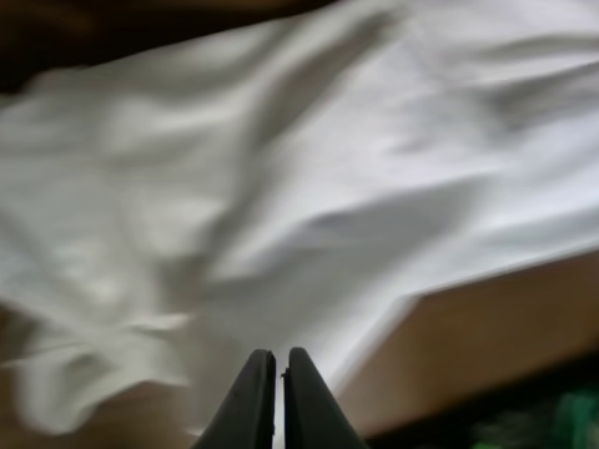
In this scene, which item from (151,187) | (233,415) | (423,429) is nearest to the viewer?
(233,415)

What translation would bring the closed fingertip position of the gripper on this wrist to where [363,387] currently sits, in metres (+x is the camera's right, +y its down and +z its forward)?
(0.053, 0.083, 0.199)

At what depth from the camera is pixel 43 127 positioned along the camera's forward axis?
149 millimetres

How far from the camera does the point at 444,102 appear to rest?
0.20 m

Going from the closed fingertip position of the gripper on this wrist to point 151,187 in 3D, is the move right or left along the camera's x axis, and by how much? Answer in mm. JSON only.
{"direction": "left", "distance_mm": 58}

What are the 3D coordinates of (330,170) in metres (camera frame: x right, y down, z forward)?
(0.014, -0.026, 0.194)

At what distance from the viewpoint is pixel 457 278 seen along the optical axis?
0.27 m

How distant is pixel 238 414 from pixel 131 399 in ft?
0.65

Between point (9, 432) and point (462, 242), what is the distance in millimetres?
275

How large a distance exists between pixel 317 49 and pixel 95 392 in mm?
209

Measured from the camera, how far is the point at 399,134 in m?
0.20

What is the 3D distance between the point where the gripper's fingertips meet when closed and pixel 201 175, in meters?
0.11

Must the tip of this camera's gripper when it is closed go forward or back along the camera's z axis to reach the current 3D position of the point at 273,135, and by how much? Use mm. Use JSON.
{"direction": "forward", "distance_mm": 85}

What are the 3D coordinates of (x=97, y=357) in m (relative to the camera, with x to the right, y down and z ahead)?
(-0.104, 0.069, 0.202)

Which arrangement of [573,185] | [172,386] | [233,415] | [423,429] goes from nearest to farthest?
1. [233,415]
2. [172,386]
3. [573,185]
4. [423,429]

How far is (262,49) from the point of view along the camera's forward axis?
0.544 ft

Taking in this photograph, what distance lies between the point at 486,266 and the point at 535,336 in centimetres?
11.6

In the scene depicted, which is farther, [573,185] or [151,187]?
[573,185]

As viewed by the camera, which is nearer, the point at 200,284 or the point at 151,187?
the point at 151,187

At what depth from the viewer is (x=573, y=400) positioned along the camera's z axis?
376mm

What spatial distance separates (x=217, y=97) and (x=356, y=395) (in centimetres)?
23.1

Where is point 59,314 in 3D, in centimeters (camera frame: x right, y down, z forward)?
(-11.2, 4.2, 18.1)

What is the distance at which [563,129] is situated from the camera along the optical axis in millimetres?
236

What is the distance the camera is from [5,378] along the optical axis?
190 millimetres

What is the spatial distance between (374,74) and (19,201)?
161 millimetres

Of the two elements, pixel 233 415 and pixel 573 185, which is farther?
pixel 573 185

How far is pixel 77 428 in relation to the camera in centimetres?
22.0
